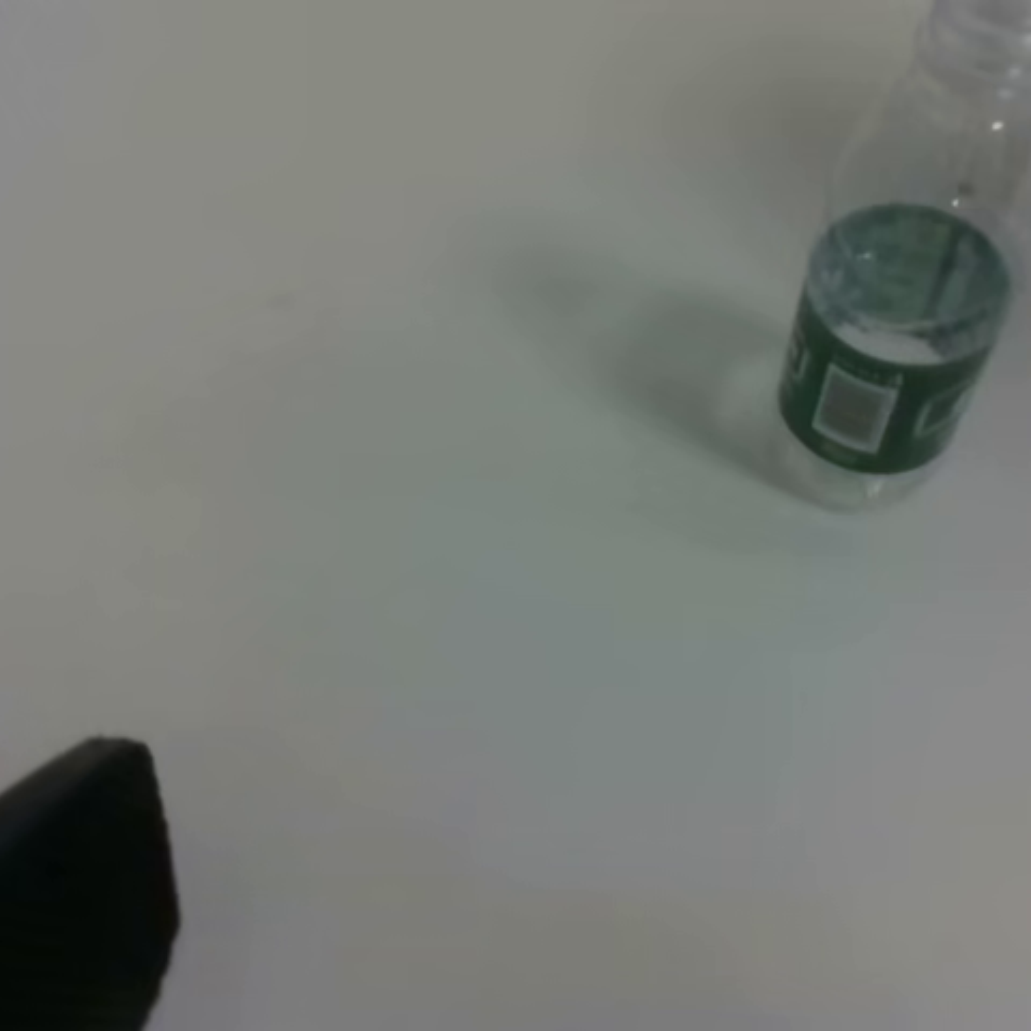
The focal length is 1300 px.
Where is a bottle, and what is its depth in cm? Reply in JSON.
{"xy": [926, 245], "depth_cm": 33.3}
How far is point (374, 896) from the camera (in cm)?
32.7
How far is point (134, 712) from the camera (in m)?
0.36
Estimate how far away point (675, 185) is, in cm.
50.7
